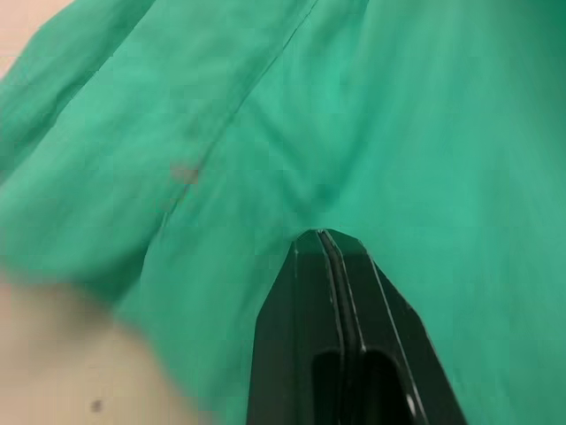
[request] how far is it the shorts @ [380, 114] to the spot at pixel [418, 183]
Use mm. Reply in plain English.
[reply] 25 millimeters
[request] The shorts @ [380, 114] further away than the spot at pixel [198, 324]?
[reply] yes
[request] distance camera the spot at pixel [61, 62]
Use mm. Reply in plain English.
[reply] 111 millimeters, roughly.
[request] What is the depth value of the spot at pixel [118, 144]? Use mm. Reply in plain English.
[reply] Looks like 96 millimeters.
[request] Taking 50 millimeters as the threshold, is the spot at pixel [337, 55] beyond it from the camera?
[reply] yes
